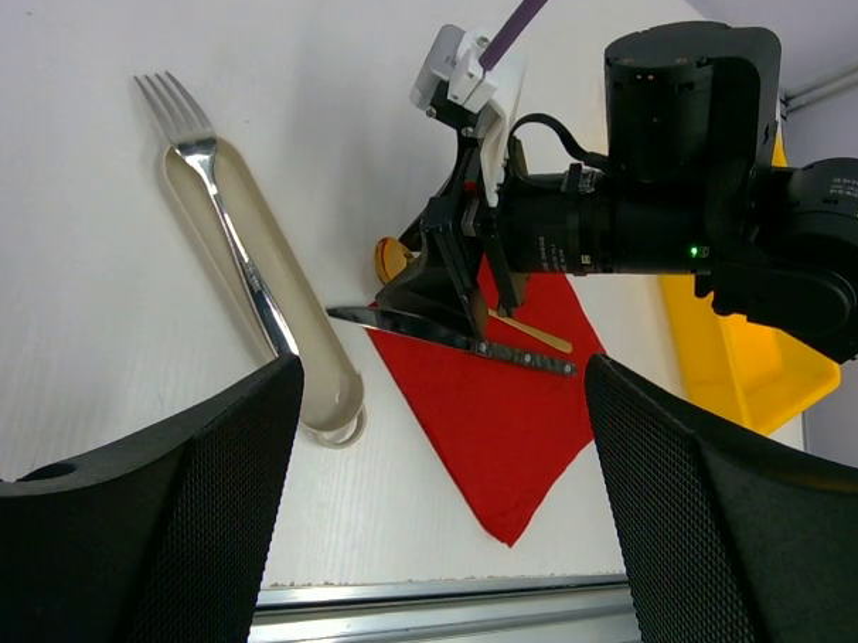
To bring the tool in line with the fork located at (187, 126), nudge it left.
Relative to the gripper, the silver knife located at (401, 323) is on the left.
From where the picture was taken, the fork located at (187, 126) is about 12.6 inches away.
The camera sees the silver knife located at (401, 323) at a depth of 15.1 inches.
